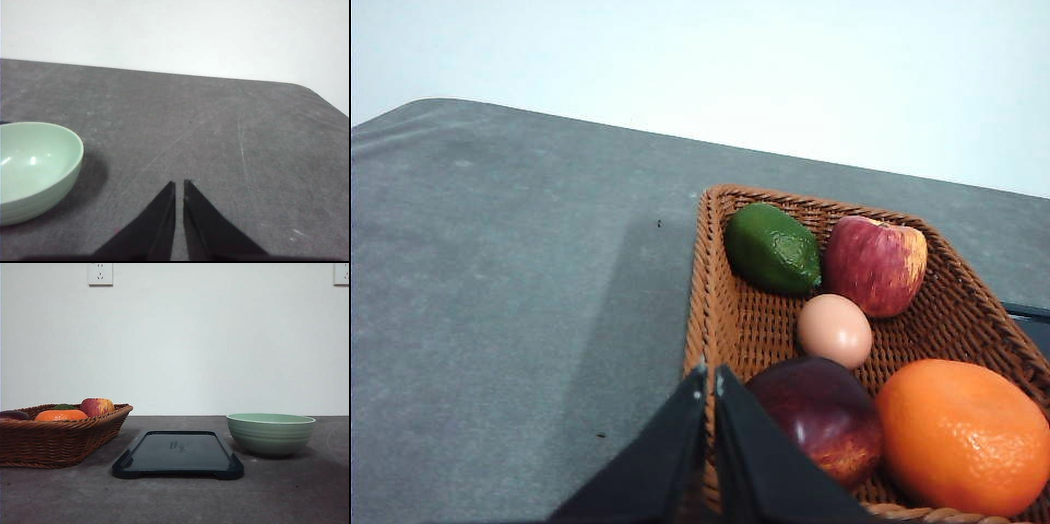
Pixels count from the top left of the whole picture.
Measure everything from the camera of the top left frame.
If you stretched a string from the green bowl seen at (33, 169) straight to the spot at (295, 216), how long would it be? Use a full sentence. In the real scene, the green bowl seen at (33, 169) and the spot at (295, 216) are separated by 12.9 inches, point to point.
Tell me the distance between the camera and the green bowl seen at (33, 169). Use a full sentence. The distance from the camera to the green bowl seen at (33, 169) is 12.5 inches.
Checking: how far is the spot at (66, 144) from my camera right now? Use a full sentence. The range from the camera to the spot at (66, 144) is 12.0 inches.
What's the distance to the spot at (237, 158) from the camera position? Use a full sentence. The distance between the lens and the spot at (237, 158) is 15.2 inches.
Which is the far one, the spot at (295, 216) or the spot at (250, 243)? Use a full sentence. Between the spot at (295, 216) and the spot at (250, 243), the greater distance from the camera belongs to the spot at (295, 216).
